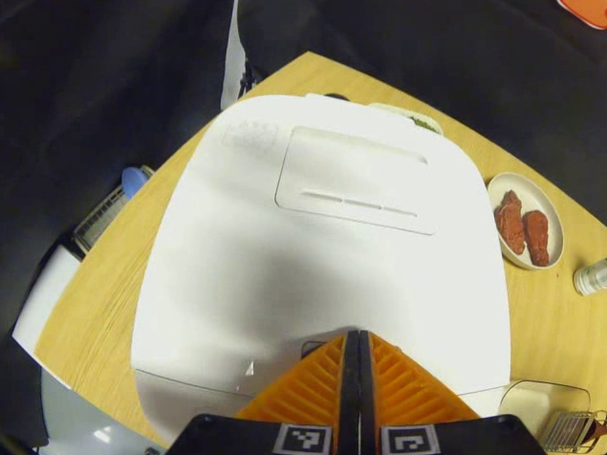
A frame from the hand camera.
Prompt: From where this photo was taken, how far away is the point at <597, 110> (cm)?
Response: 35.8cm

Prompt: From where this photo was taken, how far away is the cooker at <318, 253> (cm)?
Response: 19.7cm

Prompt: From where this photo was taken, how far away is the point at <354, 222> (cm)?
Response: 21.3cm

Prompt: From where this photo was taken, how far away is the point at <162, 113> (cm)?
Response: 85.1cm

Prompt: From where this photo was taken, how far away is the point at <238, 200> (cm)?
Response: 20.7cm

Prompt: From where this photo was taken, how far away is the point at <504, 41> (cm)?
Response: 39.0cm

